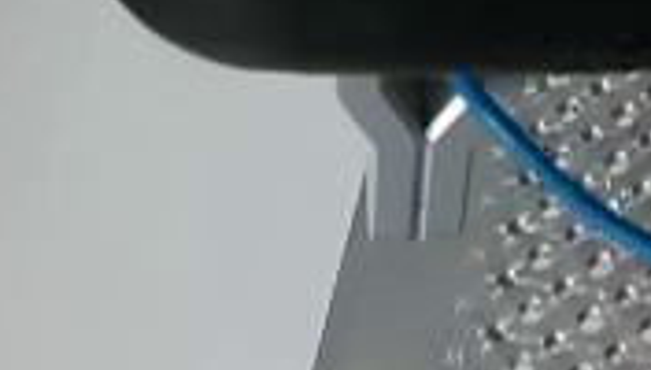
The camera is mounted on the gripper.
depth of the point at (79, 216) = 1190 millimetres
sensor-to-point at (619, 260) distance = 383 millimetres
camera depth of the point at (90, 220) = 1183 millimetres
